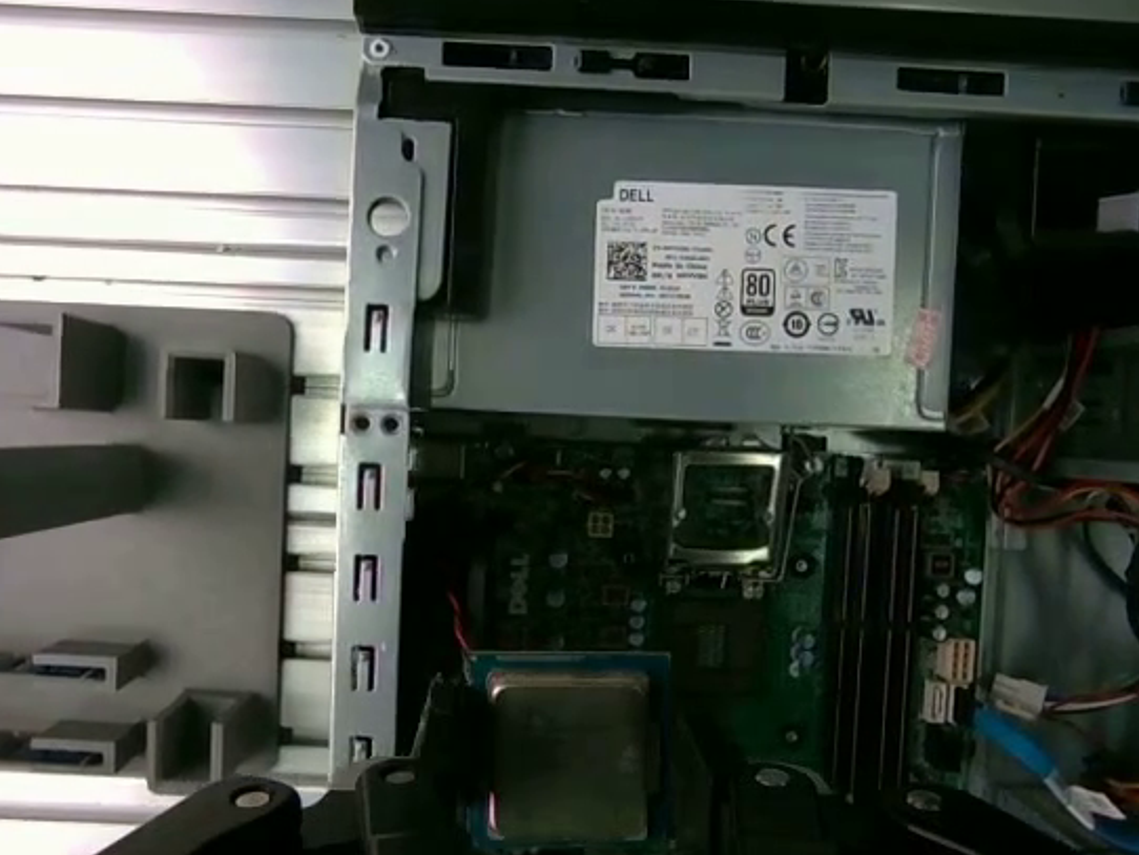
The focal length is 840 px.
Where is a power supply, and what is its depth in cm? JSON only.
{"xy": [707, 272], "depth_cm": 21.6}
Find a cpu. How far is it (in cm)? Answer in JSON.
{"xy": [564, 748], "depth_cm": 15.3}
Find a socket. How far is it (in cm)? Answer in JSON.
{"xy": [728, 511], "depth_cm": 36.1}
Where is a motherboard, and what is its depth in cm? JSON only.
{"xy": [581, 566], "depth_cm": 36.0}
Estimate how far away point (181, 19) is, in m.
0.369
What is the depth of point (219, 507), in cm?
37.0
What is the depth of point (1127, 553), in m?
0.380
